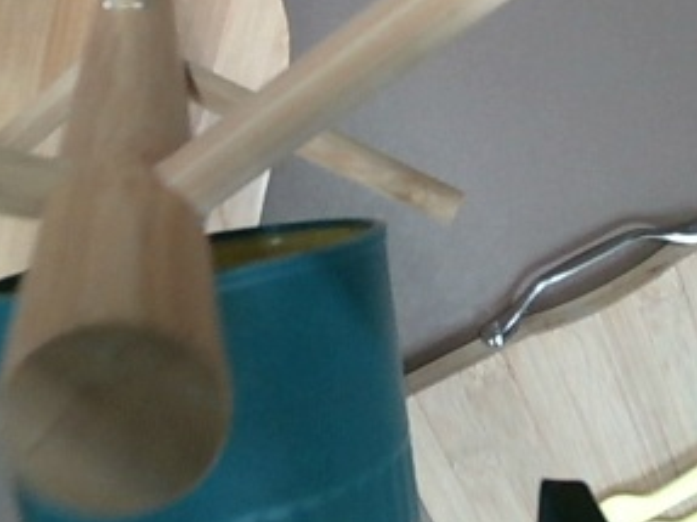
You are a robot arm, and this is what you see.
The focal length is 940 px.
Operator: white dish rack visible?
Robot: no
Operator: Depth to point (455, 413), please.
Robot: approx. 45.0 cm
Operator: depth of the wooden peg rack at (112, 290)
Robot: approx. 10.0 cm
